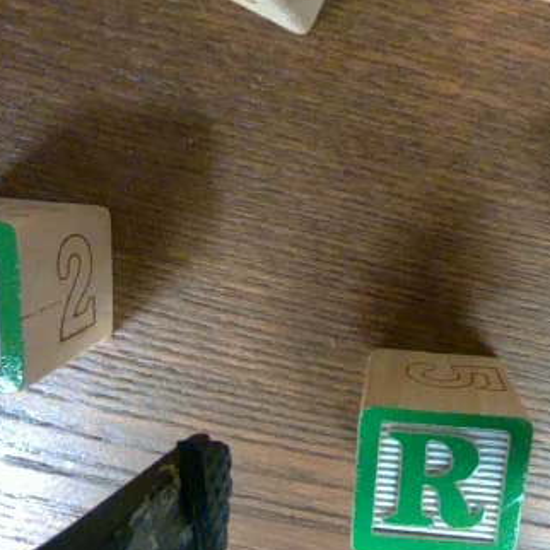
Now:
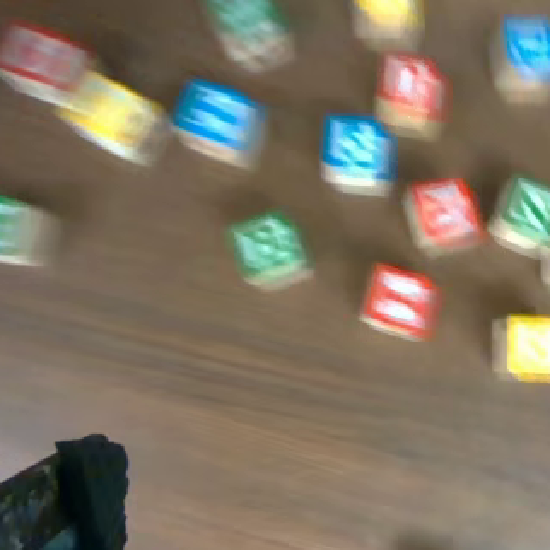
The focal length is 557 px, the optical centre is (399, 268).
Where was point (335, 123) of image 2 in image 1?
out of view
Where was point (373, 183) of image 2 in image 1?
out of view
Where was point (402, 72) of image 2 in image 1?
out of view
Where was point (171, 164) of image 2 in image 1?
[378, 35]
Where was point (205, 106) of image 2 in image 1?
out of view
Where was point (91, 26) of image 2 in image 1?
out of view
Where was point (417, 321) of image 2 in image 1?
out of view
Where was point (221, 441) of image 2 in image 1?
out of view
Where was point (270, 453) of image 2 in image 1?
out of view
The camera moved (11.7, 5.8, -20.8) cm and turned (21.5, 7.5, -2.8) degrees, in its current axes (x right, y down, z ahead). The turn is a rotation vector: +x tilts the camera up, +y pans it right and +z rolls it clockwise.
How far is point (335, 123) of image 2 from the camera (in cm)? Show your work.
Same point in image 1: out of view, so can't triangulate
Depth ≈ 31.1 cm
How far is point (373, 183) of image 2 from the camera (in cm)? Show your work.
Same point in image 1: out of view, so can't triangulate
Depth ≈ 32.0 cm
